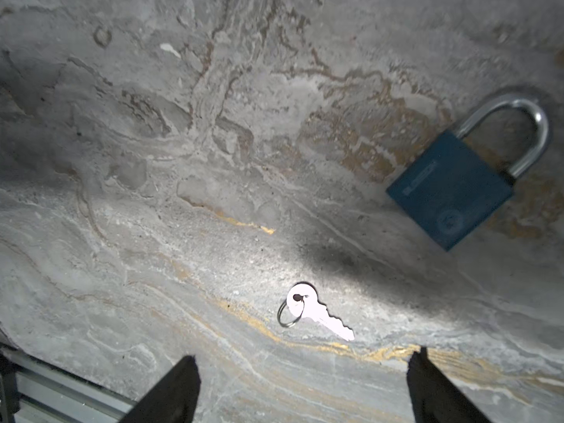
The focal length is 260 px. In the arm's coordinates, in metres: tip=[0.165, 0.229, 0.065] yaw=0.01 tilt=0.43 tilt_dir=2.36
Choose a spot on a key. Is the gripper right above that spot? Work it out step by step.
Key: at (317, 311)
Where the gripper would land: (331, 300)
Error right in the picture ≈ -0.008 m
Error up in the picture ≈ -0.008 m
Picture right, in the arm's axes = (cos(yaw), sin(yaw)) = (cos(0.01), sin(0.01)) = (1.000, 0.010)
Picture up, in the arm's axes = (-sin(yaw), cos(yaw)) = (-0.010, 1.000)
Move = error right × picture right + error up × picture up = -0.008 × (1.000, 0.010) + (-0.008) × (-0.010, 1.000) = (-0.008, -0.008) m
Goal = tip + move = (0.165, 0.229) + (-0.008, -0.008) = (0.157, 0.221) m
Distance to move = √((-0.008)² + (-0.008)²) = 0.011 m
Lined up (within 0.02 m)? 0.011 < 0.02, so yes
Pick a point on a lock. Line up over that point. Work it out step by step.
Lock: at (452, 192)
Where the gripper would land: (331, 300)
Error right in the picture ≈ 0.054 m
Error up in the picture ≈ 0.058 m
Picture right, in the arm's axes = (cos(yaw), sin(yaw)) = (cos(0.01), sin(0.01)) = (1.000, 0.010)
Picture up, in the arm's axes = (-sin(yaw), cos(yaw)) = (-0.010, 1.000)
Move = error right × picture right + error up × picture up = 0.054 × (1.000, 0.010) + 0.058 × (-0.010, 1.000) = (0.053, 0.059) m
Goal = tip + move = (0.165, 0.229) + (0.053, 0.059) = (0.218, 0.288) m
Distance to move = √(0.053² + 0.059²) = 0.079 m
Lined up to begin with (within 0.02 m)? 0.079 ≥ 0.02, so no
